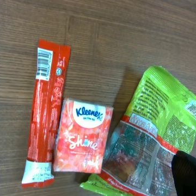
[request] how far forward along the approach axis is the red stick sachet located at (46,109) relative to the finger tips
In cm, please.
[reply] Estimated 9 cm.
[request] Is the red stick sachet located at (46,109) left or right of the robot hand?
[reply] Going by the photo, left.
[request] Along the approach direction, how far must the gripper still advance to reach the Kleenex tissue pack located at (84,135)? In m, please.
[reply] The Kleenex tissue pack located at (84,135) is 0.07 m ahead.
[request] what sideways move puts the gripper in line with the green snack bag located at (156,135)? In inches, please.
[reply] It's 4 in to the right.
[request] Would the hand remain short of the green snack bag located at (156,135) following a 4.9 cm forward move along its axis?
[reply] Yes
